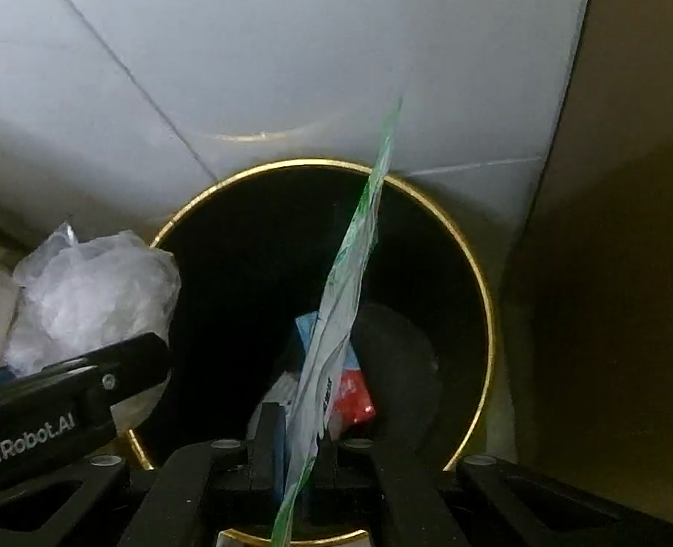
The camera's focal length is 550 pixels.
Any idea how far the spot at pixel 107,136 is from the spot at pixel 223,228? (in centimetres) Round it. Spell it out.
Ten centimetres.
Work out how far the spot at pixel 107,136 is from the camera's viewpoint. (in centimetres) Round it. Spell it out.
Thirty centimetres.
I'm trying to tell which is farther from the camera, the spot at pixel 472,12 or the spot at pixel 289,211.
The spot at pixel 289,211.
Between the spot at pixel 430,205 and the spot at pixel 223,228, what's closest to the camera?
The spot at pixel 430,205.
what is distance of the spot at pixel 537,57 to the camera
(in centimetres) Round it. Spell it out.
Twenty-six centimetres.
i need the depth for the spot at pixel 416,63
(in centimetres) Round it. Spell it out.
Twenty-seven centimetres.
